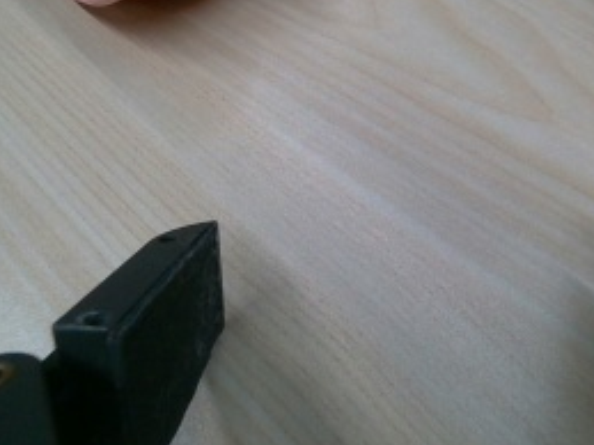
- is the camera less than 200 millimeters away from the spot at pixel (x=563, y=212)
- yep
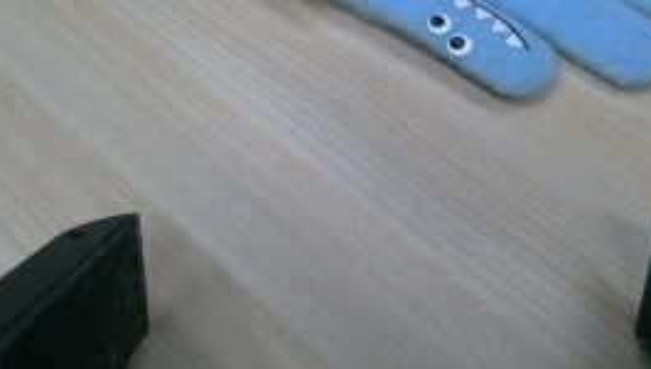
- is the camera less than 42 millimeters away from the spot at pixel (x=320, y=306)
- nope
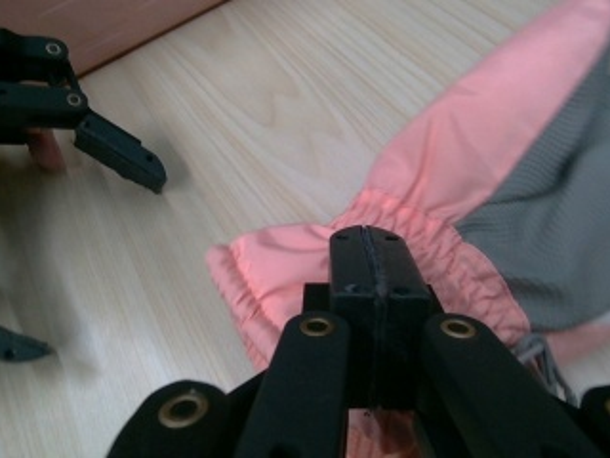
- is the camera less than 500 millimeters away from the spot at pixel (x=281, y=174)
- yep
